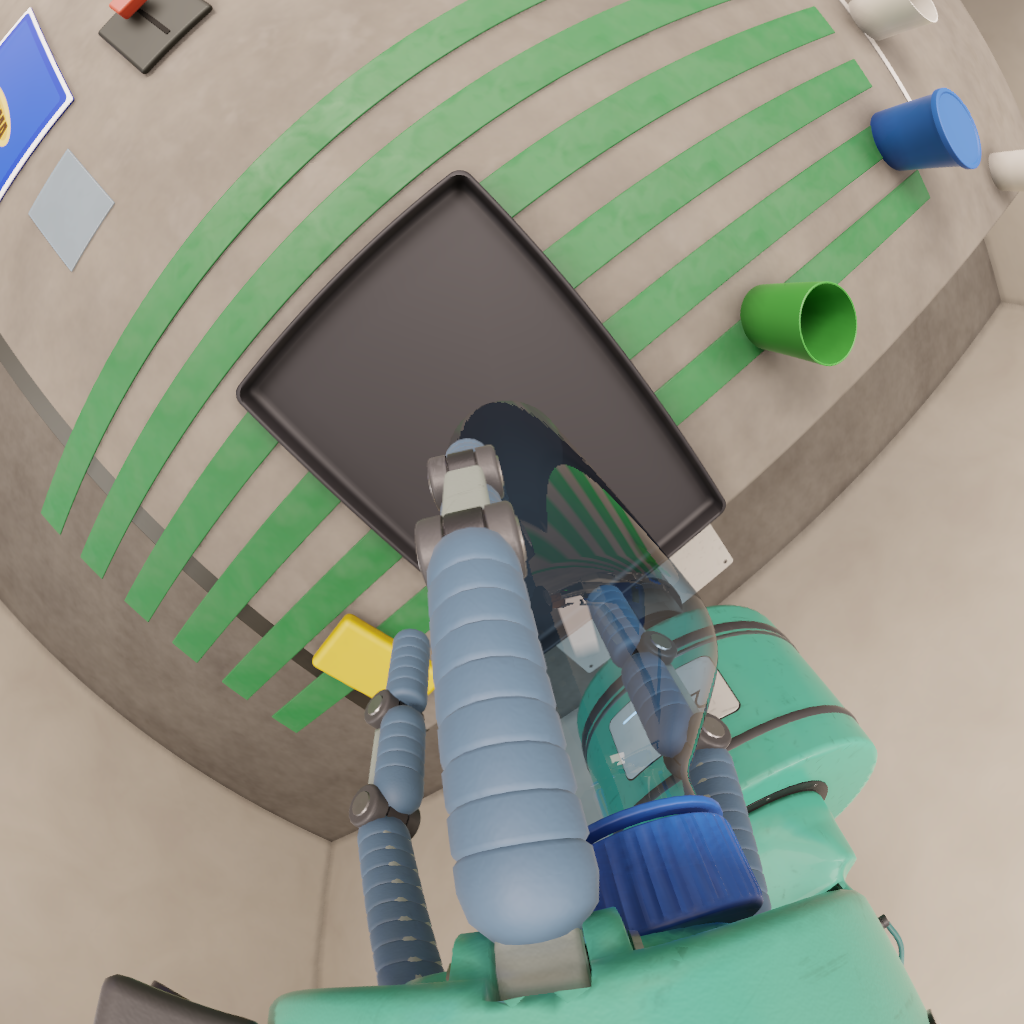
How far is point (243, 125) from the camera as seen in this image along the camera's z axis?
27.8 centimetres

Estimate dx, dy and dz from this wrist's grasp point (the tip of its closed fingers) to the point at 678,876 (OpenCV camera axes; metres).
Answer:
(0.029, 0.022, -0.124)

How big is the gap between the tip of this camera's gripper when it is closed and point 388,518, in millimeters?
300

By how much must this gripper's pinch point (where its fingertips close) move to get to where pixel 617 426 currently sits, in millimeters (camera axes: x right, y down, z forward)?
(106, -111, 265)

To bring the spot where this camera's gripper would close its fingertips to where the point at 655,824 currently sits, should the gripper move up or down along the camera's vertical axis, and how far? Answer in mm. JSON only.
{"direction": "down", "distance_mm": 19}

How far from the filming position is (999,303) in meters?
1.184

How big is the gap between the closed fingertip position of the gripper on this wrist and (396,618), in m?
0.359

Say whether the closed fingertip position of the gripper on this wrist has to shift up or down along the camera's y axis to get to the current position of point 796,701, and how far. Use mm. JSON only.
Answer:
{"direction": "down", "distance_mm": 168}

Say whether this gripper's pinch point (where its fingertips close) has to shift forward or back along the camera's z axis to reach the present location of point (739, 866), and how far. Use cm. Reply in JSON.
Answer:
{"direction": "back", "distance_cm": 12.2}

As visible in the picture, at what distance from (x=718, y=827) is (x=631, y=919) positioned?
0.021 m

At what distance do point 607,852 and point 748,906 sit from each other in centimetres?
2.5

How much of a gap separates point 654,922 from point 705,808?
0.080ft

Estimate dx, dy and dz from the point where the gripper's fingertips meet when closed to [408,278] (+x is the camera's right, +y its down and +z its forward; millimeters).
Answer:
(-84, -229, 189)

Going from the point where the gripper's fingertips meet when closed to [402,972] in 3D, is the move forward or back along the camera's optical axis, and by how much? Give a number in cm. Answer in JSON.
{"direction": "back", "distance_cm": 10.9}

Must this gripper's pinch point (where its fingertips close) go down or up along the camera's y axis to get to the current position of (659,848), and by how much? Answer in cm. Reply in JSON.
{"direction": "down", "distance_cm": 2.0}

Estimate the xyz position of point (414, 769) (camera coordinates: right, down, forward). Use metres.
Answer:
(-0.030, 0.079, 0.128)

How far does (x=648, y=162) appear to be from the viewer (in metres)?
0.340

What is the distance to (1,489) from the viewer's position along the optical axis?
103.7 cm

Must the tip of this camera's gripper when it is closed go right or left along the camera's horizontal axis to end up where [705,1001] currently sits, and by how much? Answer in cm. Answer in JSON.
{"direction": "right", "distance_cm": 2.2}

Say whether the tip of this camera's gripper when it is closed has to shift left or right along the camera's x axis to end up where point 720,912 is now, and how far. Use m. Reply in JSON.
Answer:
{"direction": "right", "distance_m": 0.034}
